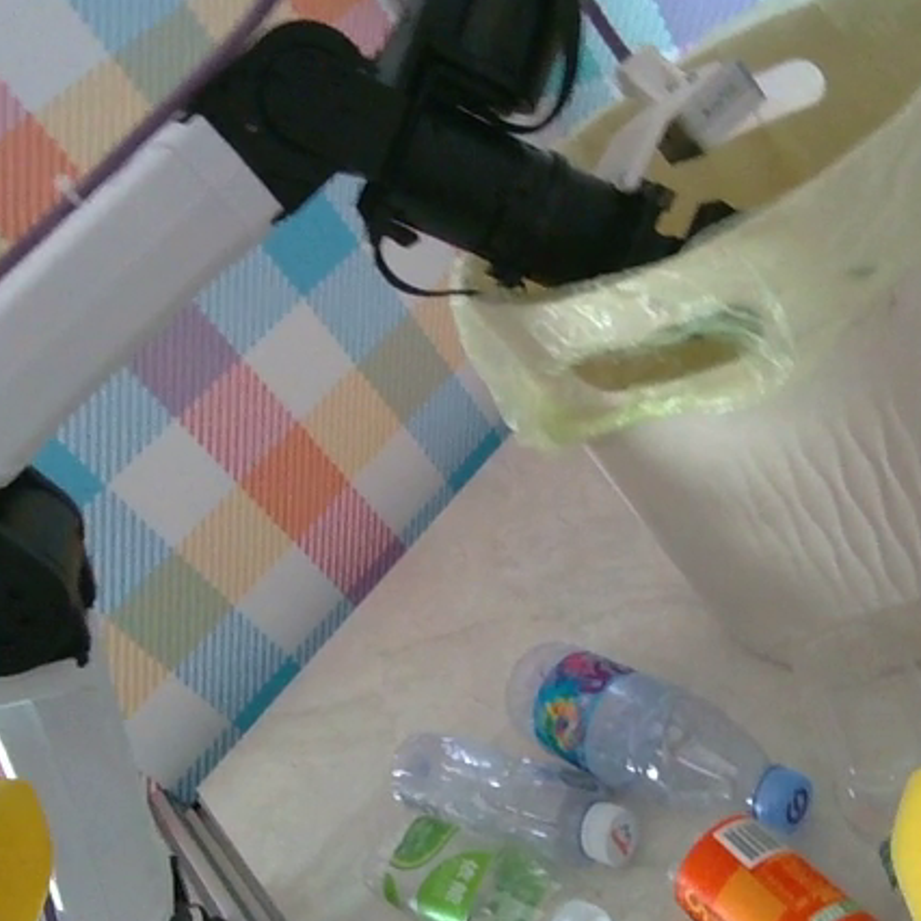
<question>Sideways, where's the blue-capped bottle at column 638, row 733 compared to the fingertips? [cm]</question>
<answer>10.3cm right</answer>
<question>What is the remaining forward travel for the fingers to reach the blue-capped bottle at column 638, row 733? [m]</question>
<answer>0.311m</answer>
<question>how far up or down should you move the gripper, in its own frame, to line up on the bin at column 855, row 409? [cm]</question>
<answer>5.5cm down</answer>
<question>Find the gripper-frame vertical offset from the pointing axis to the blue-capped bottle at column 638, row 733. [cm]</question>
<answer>26.5cm down</answer>
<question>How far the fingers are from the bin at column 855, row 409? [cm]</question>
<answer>33.3cm</answer>
